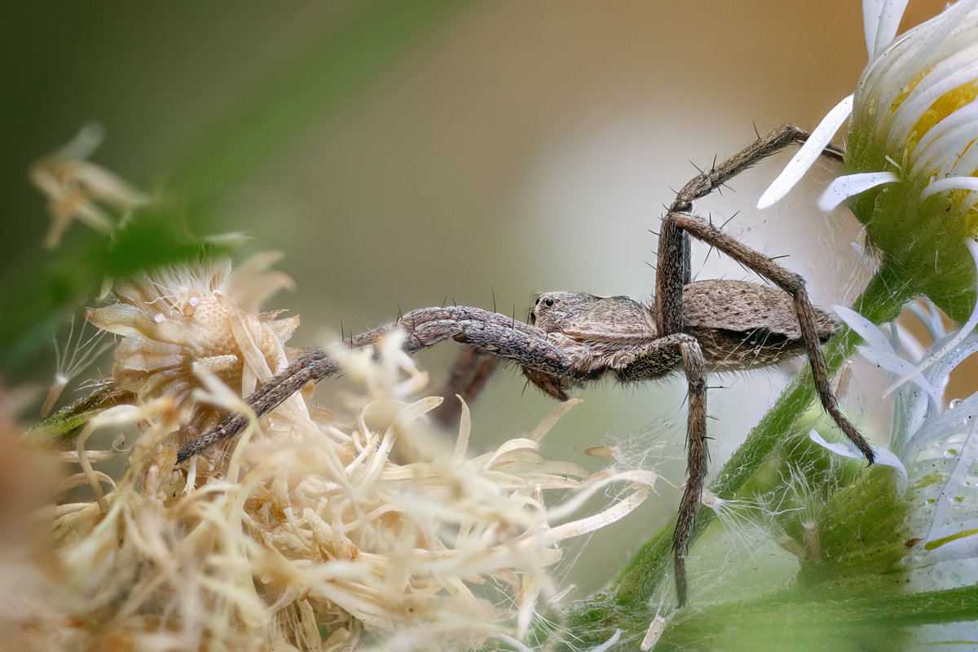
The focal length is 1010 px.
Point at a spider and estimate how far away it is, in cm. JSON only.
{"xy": [627, 334], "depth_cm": 4.2}
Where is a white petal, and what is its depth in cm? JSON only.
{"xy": [807, 153], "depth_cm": 3.3}
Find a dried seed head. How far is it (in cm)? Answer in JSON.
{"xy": [197, 332], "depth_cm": 2.9}
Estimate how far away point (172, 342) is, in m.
0.029
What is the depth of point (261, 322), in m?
0.031
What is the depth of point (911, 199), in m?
0.033
